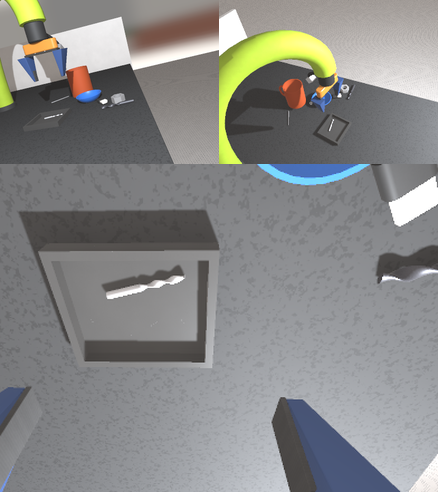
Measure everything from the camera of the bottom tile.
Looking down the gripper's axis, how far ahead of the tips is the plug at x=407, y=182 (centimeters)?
11.0 centimeters or so.
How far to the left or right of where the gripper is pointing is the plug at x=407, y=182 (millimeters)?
Best guess: 128 millimeters right.
